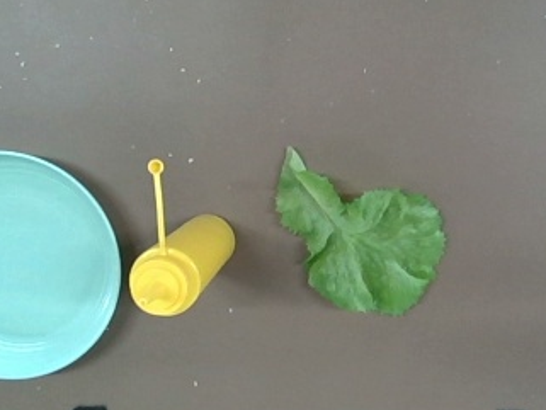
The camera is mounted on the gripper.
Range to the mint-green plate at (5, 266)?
approx. 60.8 centimetres
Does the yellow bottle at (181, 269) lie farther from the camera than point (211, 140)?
no
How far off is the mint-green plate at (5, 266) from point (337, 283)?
approx. 29.2 centimetres
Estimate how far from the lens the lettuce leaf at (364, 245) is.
approx. 56.4 centimetres
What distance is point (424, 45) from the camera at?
approx. 54.3 centimetres
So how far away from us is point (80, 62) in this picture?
approx. 58.0 centimetres
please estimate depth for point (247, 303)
approx. 59.4 centimetres
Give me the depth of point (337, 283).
approx. 56.3 centimetres
